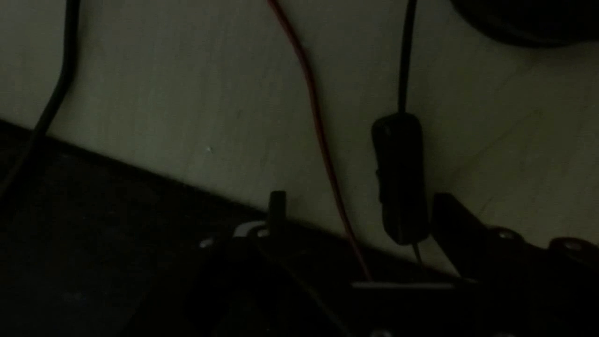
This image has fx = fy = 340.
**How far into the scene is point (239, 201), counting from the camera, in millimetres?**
165 mm

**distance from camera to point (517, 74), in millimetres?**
147 mm

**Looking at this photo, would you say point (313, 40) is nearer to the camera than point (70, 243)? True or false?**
True

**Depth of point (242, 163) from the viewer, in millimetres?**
158 mm

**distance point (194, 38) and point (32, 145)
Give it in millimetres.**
87 mm

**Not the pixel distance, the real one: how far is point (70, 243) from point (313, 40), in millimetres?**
152 mm

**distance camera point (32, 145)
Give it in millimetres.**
151 mm

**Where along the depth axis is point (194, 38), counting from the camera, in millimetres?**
139 mm

